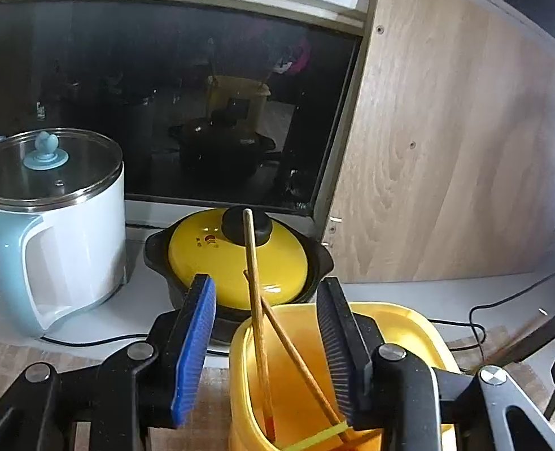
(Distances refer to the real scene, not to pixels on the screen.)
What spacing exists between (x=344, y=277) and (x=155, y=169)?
307 mm

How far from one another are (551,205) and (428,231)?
32.7 cm

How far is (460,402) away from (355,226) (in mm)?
378

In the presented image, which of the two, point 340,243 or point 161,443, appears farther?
point 340,243

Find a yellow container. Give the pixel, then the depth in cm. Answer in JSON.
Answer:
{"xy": [403, 332], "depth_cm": 24.0}

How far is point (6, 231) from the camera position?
214 mm

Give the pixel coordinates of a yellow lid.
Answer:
[239, 253]

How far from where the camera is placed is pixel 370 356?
8.1cm

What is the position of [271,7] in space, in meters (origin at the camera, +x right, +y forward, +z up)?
(-0.004, 0.344, 0.249)

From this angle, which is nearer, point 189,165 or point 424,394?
point 424,394

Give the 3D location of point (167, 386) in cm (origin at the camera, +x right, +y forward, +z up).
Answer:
(-2.5, 7.1, -3.7)

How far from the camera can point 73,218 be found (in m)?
0.261

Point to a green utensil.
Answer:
(316,437)

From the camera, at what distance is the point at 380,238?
45.7cm

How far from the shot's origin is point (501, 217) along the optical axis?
0.500 meters

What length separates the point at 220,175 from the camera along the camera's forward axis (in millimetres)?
497

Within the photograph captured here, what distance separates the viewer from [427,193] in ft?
1.442

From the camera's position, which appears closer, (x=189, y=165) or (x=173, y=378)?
(x=173, y=378)

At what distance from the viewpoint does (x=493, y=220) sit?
49.8 cm

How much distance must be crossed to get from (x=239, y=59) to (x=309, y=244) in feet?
0.809
